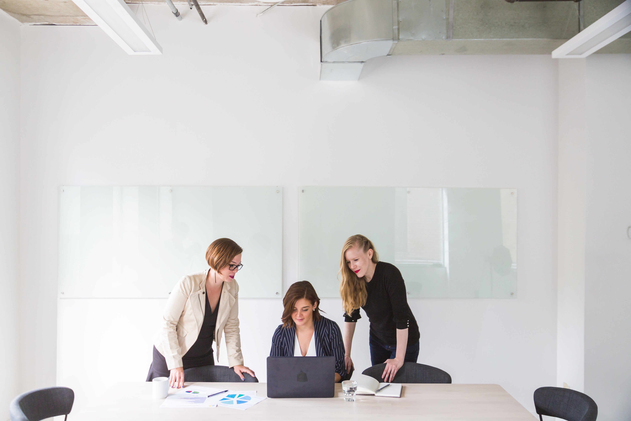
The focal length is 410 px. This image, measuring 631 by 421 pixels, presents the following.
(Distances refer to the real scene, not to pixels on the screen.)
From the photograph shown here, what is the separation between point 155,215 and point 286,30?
195 cm

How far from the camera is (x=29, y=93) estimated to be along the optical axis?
3.57 meters

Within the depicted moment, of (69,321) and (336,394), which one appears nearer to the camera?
(336,394)

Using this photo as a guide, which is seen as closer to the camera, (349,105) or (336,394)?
(336,394)

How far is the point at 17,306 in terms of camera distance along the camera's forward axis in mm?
3529

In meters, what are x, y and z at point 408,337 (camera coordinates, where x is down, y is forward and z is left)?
(0.87, 2.86, -0.64)

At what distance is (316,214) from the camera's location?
3576mm

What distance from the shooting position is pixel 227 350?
9.21ft

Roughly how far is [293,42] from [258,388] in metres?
2.75

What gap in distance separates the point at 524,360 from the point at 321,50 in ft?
10.2

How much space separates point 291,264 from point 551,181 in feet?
7.82

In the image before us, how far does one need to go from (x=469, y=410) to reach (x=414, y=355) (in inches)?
32.4

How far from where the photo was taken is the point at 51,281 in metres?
3.57

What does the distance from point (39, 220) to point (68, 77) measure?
126 cm

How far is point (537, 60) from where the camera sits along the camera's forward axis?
11.9 ft

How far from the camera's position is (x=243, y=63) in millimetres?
3596

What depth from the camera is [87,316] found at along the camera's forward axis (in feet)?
11.7

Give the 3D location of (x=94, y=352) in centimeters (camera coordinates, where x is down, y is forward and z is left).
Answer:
(121, 354, 189)

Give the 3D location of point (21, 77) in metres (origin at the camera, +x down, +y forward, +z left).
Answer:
(-1.14, 3.56, 2.53)

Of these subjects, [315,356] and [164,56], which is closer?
[315,356]

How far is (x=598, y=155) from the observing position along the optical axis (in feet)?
10.7
